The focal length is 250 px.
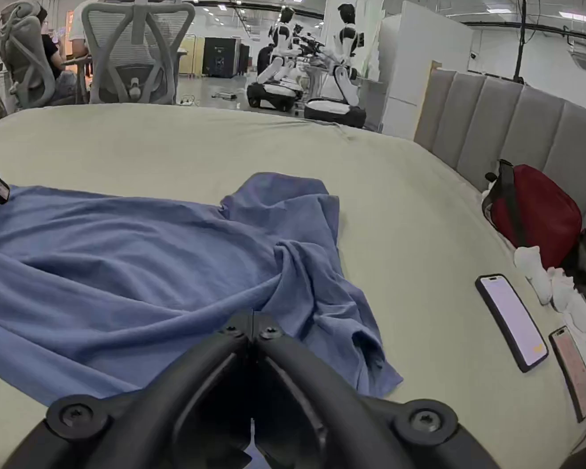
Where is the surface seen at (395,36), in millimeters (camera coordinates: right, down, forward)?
(1305, -2240, 2205)

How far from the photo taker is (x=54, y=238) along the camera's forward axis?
19.7cm

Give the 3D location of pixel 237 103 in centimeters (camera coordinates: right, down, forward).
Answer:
(-79.6, -195.1, 335.0)

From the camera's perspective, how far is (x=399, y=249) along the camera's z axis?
13.59 inches

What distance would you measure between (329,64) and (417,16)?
4.018ft

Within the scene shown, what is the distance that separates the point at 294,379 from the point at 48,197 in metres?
0.401

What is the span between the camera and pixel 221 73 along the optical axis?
5.494m

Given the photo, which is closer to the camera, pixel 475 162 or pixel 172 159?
pixel 172 159

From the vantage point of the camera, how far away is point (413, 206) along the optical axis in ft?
1.529

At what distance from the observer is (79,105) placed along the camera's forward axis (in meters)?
0.710

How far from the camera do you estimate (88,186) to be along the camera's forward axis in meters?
0.304

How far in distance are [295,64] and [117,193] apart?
12.224 feet

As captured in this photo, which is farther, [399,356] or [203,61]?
[203,61]

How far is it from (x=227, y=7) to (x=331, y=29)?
137.91 inches

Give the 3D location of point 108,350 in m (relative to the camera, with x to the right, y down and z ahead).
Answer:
(-0.133, 0.093, 0.143)

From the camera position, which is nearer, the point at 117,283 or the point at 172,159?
the point at 117,283

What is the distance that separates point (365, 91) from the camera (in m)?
3.016

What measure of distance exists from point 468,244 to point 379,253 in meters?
0.211

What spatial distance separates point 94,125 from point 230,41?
6.695 metres

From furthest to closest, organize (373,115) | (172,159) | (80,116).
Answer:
1. (373,115)
2. (80,116)
3. (172,159)

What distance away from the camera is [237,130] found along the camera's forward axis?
0.640m

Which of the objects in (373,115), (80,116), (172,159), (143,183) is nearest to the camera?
(143,183)

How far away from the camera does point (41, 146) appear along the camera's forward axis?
1.230ft
